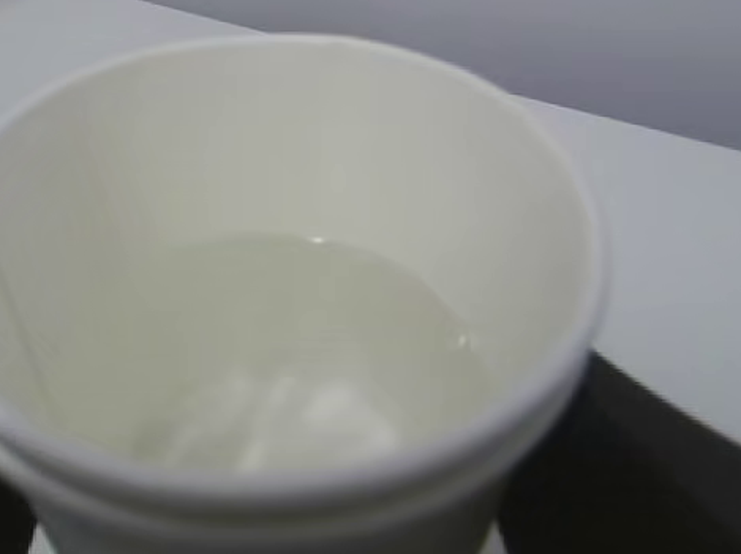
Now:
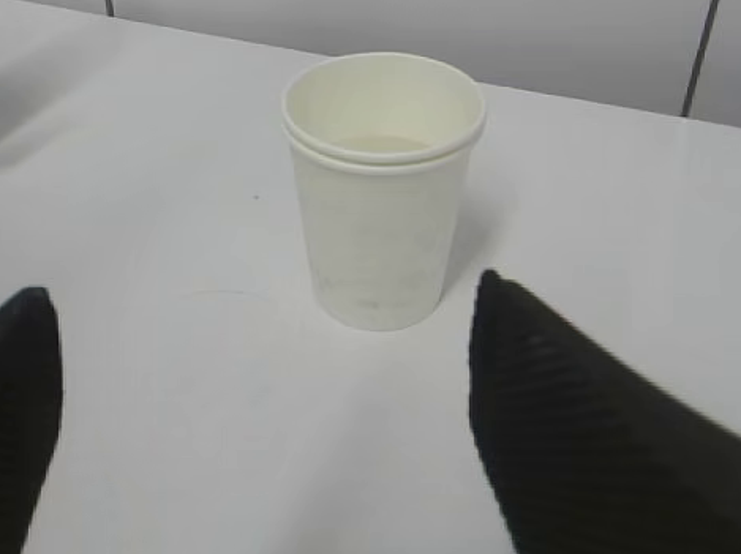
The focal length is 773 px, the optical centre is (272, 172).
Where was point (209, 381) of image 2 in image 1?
out of view
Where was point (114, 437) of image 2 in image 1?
out of view
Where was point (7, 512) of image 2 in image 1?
on the gripper
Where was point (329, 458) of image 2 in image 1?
out of view
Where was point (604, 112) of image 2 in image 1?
out of view
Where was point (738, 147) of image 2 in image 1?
out of view
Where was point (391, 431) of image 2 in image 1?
out of view
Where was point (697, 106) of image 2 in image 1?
out of view
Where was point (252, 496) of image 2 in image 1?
out of view
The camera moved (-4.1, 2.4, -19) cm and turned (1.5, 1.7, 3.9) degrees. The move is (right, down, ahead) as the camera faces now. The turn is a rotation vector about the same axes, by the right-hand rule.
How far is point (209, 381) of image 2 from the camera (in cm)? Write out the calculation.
Same point in image 1: out of view, so can't triangulate
Estimated depth ≈ 27.5 cm
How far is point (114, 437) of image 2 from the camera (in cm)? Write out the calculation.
Same point in image 1: out of view, so can't triangulate
Estimated depth ≈ 25.7 cm
